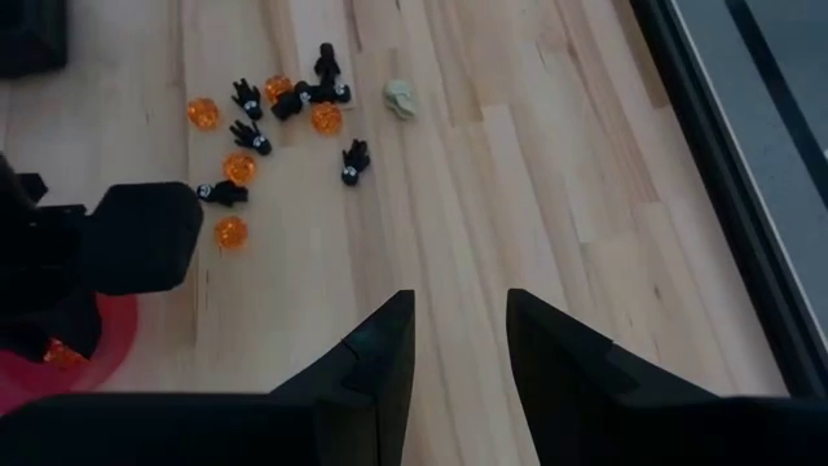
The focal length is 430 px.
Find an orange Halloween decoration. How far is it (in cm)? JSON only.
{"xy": [326, 114], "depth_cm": 33.2}
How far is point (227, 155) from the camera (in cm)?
32.7
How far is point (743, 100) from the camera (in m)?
1.319
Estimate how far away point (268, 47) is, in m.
0.357
